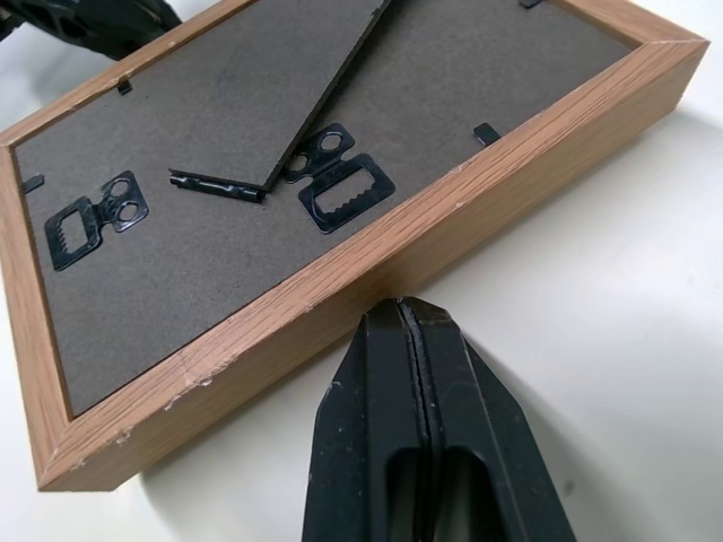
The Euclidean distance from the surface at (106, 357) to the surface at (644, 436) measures 111 millimetres.
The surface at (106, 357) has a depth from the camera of 93 millimetres.
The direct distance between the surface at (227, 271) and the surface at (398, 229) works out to 38 millimetres.
